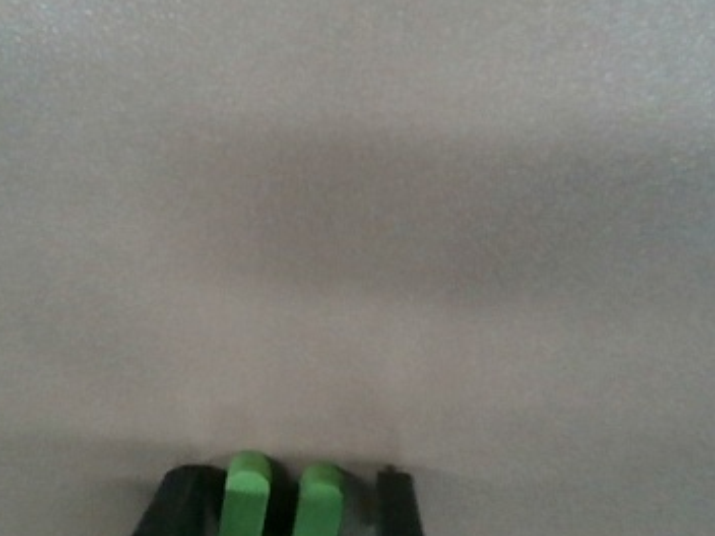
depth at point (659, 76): 0.14 m
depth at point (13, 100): 0.14 m
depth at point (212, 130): 0.14 m
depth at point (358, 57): 0.14 m
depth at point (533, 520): 0.16 m
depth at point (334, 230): 0.15 m
